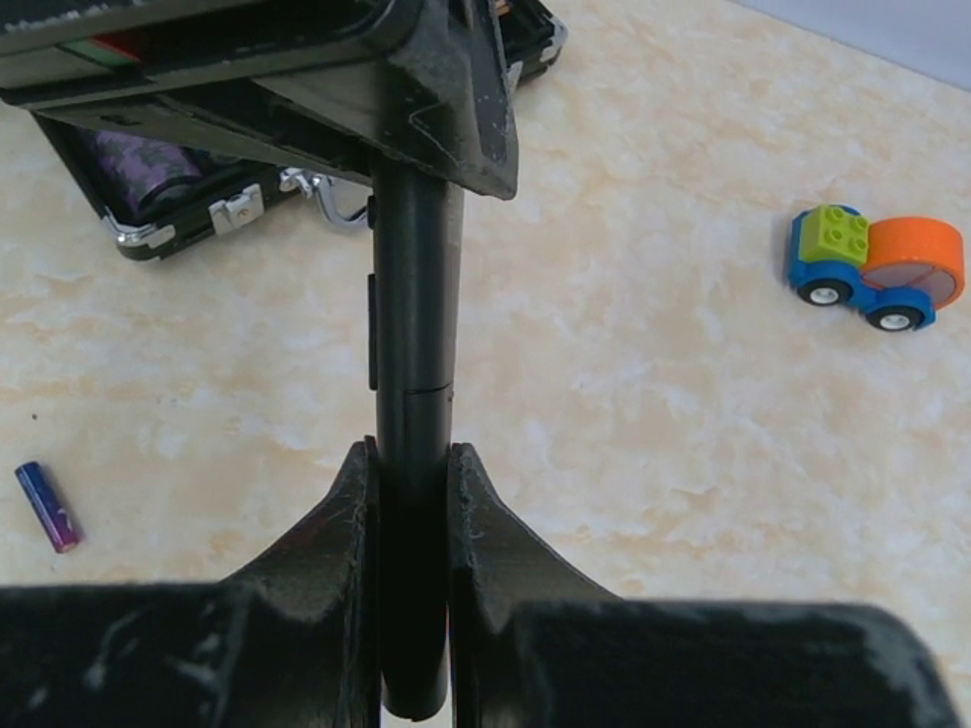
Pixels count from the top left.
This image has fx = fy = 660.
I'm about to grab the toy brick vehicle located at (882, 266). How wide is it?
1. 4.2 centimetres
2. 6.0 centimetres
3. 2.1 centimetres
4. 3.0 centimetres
2
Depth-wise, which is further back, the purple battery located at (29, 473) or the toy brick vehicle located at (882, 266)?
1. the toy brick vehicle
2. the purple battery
1
